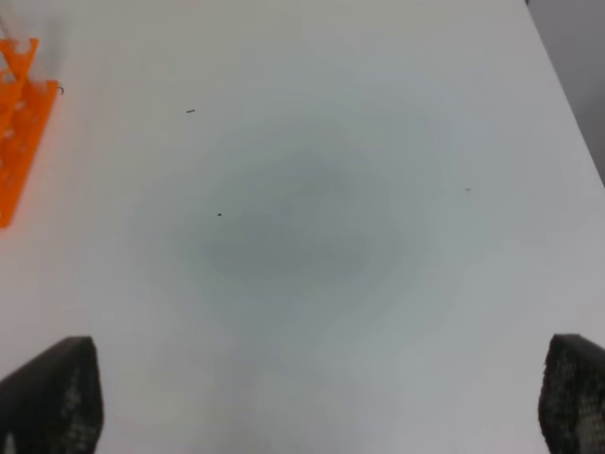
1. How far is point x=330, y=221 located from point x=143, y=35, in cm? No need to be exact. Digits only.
30
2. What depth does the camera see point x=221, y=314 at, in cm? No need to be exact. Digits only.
40
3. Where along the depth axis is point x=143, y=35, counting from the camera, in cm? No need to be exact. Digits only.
59
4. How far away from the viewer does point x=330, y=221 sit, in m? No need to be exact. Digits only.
0.45
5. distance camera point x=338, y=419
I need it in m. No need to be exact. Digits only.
0.36
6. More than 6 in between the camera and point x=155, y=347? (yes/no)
Yes.
